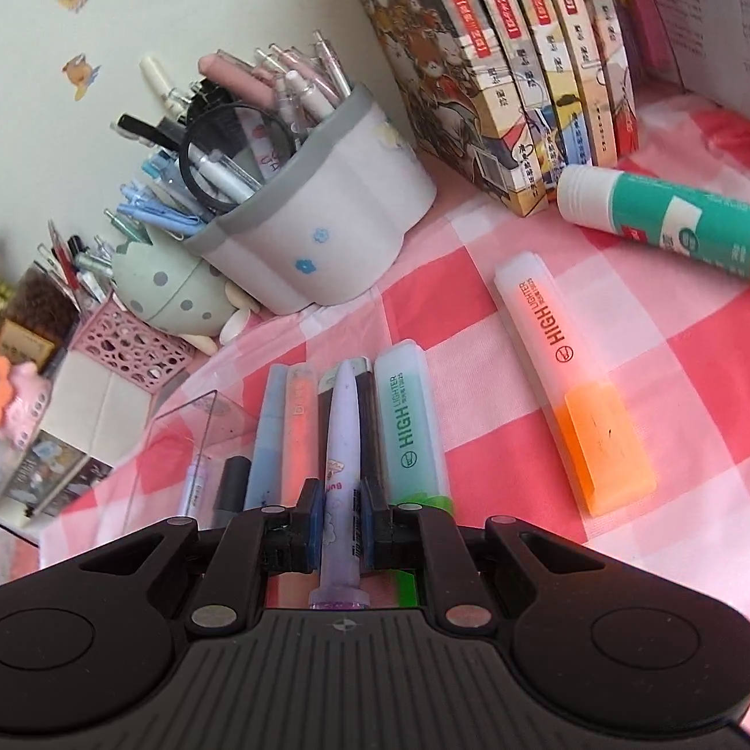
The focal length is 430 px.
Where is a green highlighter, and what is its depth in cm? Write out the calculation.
Position in the image: (406, 427)
Endpoints: (381, 435), (437, 426)
Size in pixels = sqrt((437 - 381)^2 + (435 - 426)^2) = 57 px
Physical size ≈ 2.4 cm
Depth = focal length * physical size / size in pixels = 430 * 2.4 / 57 = 18.1 cm
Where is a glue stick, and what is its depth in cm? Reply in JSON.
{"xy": [680, 222], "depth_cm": 11.9}
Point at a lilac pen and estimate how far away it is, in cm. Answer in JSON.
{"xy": [344, 439], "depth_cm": 17.0}
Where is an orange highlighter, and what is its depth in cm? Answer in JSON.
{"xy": [570, 375], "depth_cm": 13.7}
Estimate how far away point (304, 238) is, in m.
0.219
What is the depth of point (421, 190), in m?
0.245
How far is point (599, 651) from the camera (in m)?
0.046
